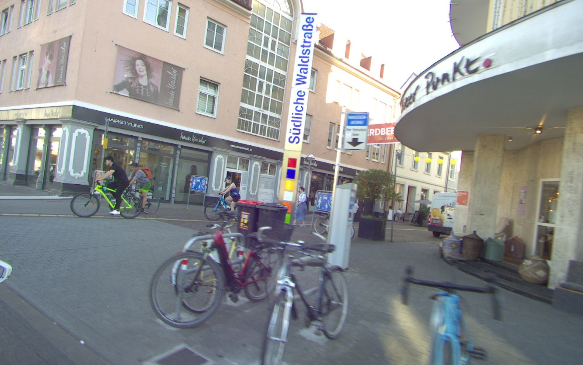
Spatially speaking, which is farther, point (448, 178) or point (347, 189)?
point (448, 178)

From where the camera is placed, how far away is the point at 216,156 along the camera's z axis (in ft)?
55.2

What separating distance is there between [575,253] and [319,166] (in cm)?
1683

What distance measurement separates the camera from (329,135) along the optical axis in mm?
26233

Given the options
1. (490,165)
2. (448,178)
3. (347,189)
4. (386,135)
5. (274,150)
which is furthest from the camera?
(448,178)

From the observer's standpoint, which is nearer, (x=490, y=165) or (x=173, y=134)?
(x=490, y=165)

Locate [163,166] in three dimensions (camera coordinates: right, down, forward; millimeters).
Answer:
(-6677, -1192, 15431)

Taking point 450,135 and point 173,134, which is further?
point 173,134

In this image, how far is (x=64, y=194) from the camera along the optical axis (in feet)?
41.4

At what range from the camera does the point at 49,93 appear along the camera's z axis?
1398 cm

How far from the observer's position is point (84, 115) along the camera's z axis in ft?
42.4

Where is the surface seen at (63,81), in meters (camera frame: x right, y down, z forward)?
(-10.20, -4.67, 13.29)

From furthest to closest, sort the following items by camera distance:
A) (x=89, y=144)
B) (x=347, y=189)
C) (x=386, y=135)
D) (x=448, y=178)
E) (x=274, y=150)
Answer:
1. (x=448, y=178)
2. (x=347, y=189)
3. (x=274, y=150)
4. (x=386, y=135)
5. (x=89, y=144)

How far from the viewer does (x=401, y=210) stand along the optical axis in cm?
2687

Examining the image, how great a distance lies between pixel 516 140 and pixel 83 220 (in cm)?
1230

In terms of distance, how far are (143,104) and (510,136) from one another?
580 inches

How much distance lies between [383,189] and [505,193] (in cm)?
383

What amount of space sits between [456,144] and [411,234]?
24.1ft

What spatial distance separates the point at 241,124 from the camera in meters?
17.9

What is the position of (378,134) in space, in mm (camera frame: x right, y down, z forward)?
(5300, -3321, 18464)

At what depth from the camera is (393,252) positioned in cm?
901

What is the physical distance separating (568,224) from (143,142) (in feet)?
52.9

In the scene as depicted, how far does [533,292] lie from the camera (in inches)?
229
